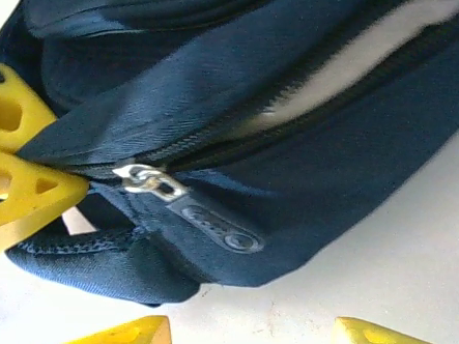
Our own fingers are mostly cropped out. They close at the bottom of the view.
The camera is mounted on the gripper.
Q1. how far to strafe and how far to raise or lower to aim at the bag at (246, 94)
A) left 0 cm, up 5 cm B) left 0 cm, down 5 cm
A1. A

